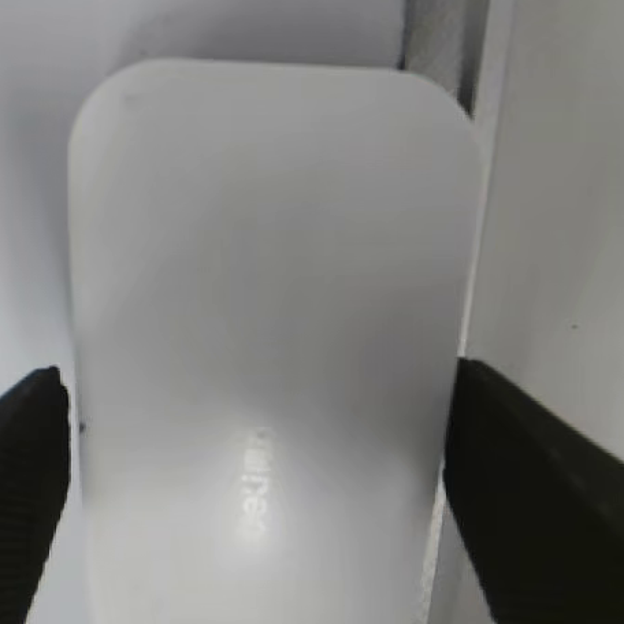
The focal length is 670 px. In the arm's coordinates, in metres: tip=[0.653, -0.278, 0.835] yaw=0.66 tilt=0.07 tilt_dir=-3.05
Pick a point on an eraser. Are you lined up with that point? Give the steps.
Eraser: pixel (266, 309)
Where the gripper would land: (253, 411)
Error right in the image ≈ 0.003 m
Error up in the image ≈ 0.023 m
Image right, in the arm's axes = (cos(yaw), sin(yaw)) = (cos(0.66), sin(0.66)) = (0.790, 0.613)
Image up, in the arm's axes = (-sin(yaw), cos(yaw)) = (-0.613, 0.790)
Move = error right × image right + error up × image up = 0.003 × (0.790, 0.613) + 0.023 × (-0.613, 0.790) = (-0.012, 0.020) m
New position = tip + move = (0.653, -0.278) + (-0.012, 0.020) = (0.641, -0.258) m
Length of the move = √((-0.012)² + 0.020²) = 0.023 m
Lined up (within 0.02 m)? 0.023 ≥ 0.02, so no
